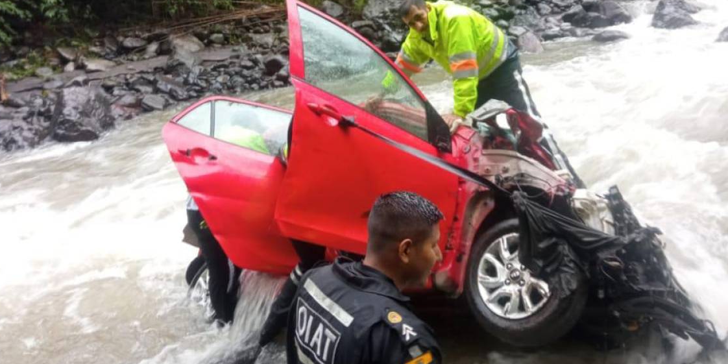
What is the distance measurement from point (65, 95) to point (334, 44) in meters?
9.88

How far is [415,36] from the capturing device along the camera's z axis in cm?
448

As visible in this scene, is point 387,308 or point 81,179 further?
point 81,179

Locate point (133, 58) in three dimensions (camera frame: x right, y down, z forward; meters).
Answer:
(-5.48, -2.96, 14.71)

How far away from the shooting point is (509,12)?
16.6 meters

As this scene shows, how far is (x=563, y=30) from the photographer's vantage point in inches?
568

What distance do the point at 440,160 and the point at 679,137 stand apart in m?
3.87

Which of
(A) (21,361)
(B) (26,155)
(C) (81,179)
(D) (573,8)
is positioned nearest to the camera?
(A) (21,361)

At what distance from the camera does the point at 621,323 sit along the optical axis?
2.95 meters

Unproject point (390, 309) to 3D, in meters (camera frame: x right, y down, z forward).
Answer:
(0.07, 0.32, 1.54)

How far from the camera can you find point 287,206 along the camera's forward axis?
3100 mm

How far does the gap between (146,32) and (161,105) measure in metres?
4.38

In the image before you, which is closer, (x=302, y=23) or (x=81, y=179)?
(x=302, y=23)

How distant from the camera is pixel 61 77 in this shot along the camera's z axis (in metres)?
13.7

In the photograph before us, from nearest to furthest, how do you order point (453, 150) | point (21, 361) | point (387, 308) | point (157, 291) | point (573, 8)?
point (387, 308) → point (453, 150) → point (21, 361) → point (157, 291) → point (573, 8)

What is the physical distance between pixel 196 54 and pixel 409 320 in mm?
13905

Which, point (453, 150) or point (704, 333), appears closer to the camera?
point (704, 333)

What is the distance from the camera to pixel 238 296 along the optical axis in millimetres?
4118

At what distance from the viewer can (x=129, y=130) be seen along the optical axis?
36.3ft

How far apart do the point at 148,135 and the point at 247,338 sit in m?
7.39

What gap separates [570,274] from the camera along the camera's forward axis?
2.84 m

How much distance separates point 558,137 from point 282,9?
11204 mm

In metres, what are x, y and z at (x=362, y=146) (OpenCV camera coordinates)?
(-0.01, -0.18, 3.10)
